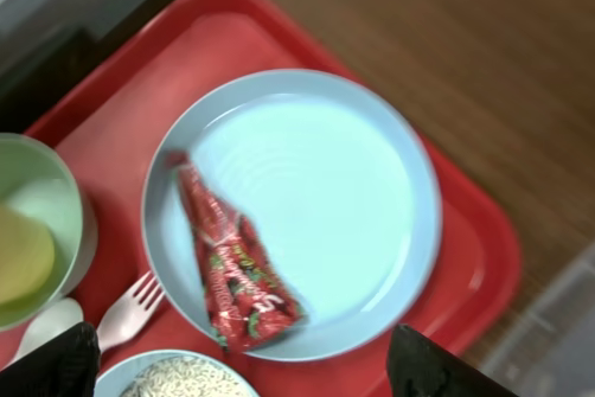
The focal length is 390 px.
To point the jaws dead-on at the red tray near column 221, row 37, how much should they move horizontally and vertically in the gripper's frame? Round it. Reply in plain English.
You'd go 2 cm left and 6 cm up.
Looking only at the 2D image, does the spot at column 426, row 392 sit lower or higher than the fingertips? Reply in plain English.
The spot at column 426, row 392 is lower in the 2D image.
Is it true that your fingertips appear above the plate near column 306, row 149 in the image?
No.
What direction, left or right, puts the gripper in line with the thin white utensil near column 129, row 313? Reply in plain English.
Left!
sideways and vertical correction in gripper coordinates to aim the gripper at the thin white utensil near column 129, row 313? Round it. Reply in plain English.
To center the thin white utensil near column 129, row 313 on the tool axis, the gripper moves 8 cm left and 10 cm down.
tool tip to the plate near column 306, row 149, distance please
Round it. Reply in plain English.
The fingertips are 19 cm from the plate near column 306, row 149.
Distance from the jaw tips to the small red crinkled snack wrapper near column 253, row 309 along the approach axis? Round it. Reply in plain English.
Around 11 cm to go.
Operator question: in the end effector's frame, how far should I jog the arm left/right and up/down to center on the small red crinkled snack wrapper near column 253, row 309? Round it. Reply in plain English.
To center the small red crinkled snack wrapper near column 253, row 309 on the tool axis, the gripper moves 1 cm right and 8 cm down.
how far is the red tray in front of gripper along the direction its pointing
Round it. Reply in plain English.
Roughly 24 cm.
